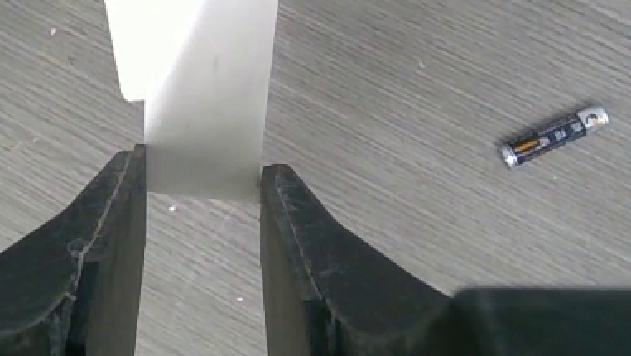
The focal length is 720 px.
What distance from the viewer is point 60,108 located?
12.20 inches

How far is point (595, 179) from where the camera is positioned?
30.7 centimetres

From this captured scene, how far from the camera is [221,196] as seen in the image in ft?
0.502

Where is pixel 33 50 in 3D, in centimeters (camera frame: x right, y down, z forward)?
(-12.7, -5.7, 30.6)

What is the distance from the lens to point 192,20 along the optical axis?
128 millimetres

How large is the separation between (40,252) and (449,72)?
23.5 cm

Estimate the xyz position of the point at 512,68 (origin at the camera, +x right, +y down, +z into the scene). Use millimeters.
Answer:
(79, -45, 301)

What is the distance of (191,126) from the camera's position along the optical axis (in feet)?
0.463

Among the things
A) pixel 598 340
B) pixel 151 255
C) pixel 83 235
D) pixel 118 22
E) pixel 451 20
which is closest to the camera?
pixel 598 340

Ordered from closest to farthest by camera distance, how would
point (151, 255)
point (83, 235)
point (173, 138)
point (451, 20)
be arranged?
point (83, 235)
point (173, 138)
point (451, 20)
point (151, 255)

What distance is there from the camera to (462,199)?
31.1 centimetres

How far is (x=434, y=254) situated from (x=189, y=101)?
197 millimetres

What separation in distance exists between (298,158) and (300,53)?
0.045 meters

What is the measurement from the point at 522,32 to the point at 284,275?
233 millimetres

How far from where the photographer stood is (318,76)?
304 millimetres

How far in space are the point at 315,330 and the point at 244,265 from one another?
0.827ft

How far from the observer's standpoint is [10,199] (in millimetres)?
318

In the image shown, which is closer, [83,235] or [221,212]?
[83,235]

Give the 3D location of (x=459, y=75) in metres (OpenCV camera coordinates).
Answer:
(0.058, -0.043, 0.302)

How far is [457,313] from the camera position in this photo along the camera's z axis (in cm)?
4.1

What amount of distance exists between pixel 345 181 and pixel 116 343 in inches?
8.54

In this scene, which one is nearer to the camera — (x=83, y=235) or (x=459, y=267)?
(x=83, y=235)

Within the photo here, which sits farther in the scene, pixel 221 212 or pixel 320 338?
pixel 221 212
